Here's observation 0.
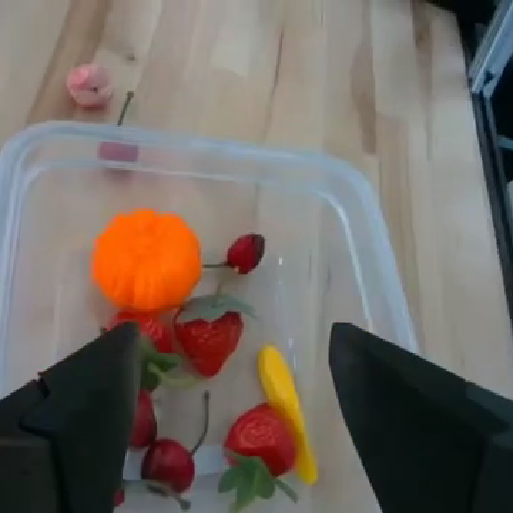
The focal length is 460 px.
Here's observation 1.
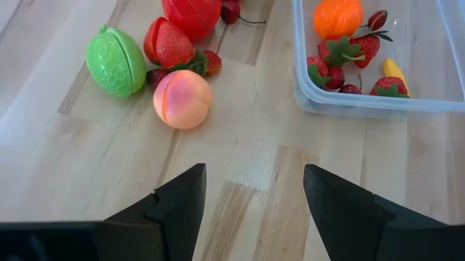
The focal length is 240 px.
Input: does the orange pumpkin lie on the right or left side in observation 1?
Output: right
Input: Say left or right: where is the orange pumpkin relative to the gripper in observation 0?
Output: left
